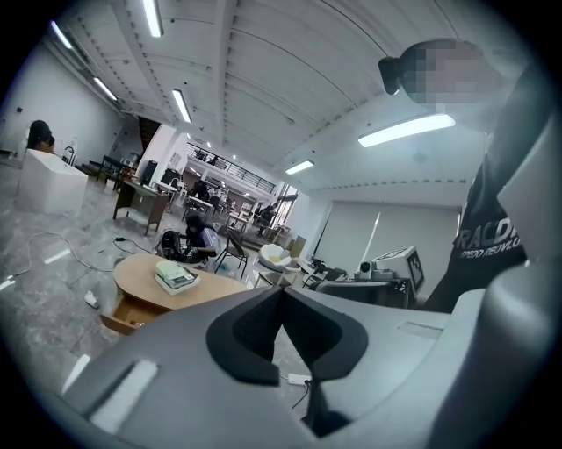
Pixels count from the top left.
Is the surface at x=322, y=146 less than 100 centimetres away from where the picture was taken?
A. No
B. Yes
A

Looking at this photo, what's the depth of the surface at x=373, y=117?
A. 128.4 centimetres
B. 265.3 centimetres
A

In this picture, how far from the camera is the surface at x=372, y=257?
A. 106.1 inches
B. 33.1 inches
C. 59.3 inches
A

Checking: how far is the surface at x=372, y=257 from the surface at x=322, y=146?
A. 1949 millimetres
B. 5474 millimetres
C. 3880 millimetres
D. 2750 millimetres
D

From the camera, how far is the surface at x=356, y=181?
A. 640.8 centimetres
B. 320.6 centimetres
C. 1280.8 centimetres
B

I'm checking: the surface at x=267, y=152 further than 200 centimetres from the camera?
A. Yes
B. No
A

